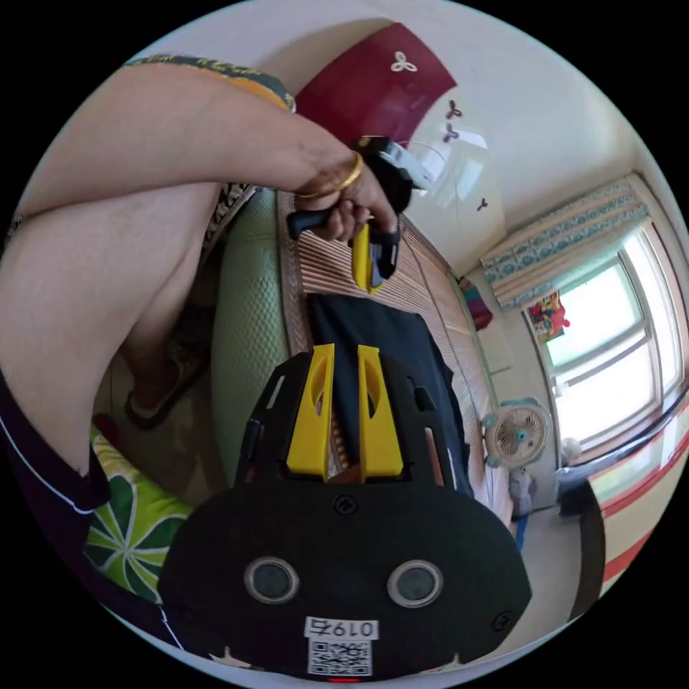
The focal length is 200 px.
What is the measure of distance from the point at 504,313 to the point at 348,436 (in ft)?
9.458

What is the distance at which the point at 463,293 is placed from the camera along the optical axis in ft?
8.456

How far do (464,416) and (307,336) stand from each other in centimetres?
94.2

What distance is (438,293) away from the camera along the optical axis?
4.830ft

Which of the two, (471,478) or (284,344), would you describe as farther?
(471,478)

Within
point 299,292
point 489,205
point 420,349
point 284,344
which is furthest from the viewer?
point 489,205

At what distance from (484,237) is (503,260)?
20.26 inches

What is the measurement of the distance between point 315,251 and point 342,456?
0.506 m

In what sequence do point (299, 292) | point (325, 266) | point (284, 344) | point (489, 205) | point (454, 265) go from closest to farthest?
point (284, 344) < point (299, 292) < point (325, 266) < point (489, 205) < point (454, 265)

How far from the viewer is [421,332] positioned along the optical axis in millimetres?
792

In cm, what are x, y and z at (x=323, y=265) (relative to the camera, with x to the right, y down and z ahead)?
(-6.5, -22.5, 51.3)

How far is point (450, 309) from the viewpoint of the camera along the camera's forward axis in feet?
5.160

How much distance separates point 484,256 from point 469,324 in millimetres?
1078

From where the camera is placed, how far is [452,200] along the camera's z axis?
1289 mm

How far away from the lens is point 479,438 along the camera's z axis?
1067mm

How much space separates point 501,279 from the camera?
2.109m

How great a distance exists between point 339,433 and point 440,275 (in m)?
1.940

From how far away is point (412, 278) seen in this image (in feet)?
3.573

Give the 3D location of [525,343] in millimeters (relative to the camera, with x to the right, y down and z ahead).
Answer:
(2320, -74, 2020)

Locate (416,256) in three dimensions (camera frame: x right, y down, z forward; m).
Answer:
(0.529, -0.706, 1.399)

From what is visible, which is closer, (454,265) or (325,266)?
(325,266)

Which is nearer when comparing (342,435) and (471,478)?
(342,435)

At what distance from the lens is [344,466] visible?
0.360 metres
